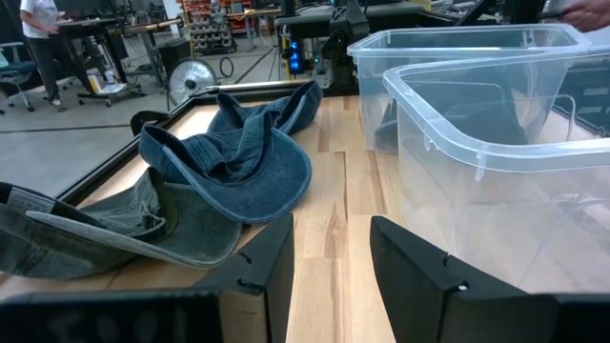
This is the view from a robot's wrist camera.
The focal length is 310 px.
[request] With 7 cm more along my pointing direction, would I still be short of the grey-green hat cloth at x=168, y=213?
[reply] yes
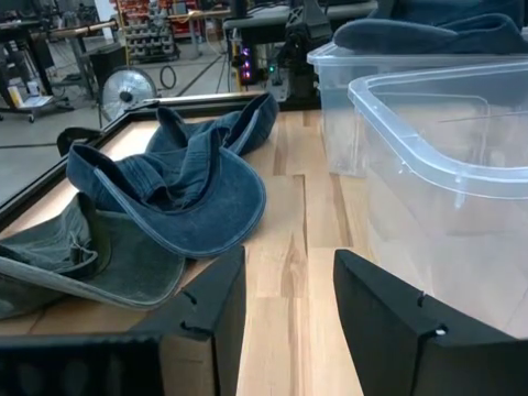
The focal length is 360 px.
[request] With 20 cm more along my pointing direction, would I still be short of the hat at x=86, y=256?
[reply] no
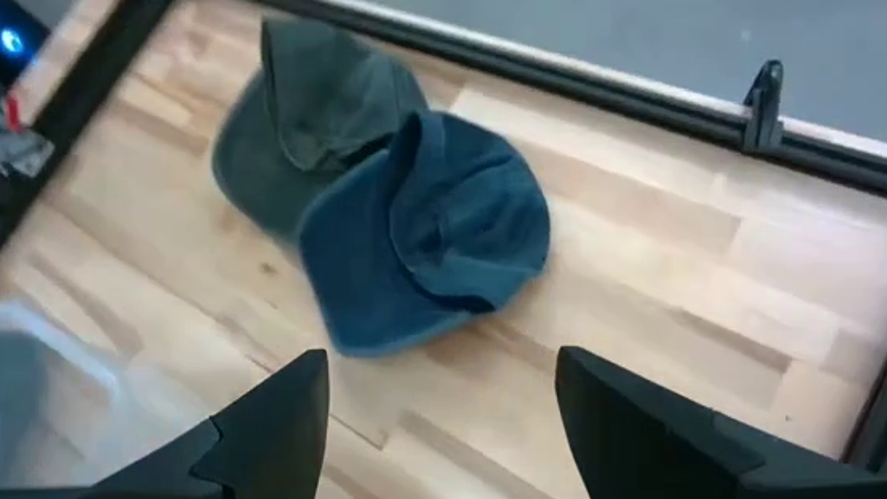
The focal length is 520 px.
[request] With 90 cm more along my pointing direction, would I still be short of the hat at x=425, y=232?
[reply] no
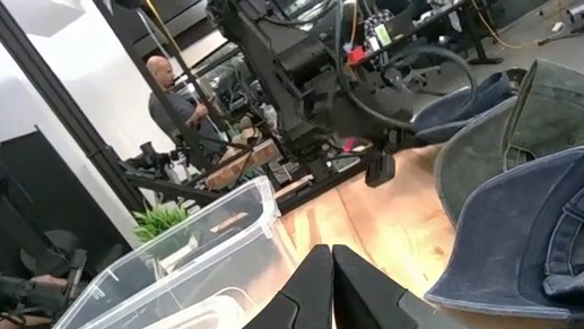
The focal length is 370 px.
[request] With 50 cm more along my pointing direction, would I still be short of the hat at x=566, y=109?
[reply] no
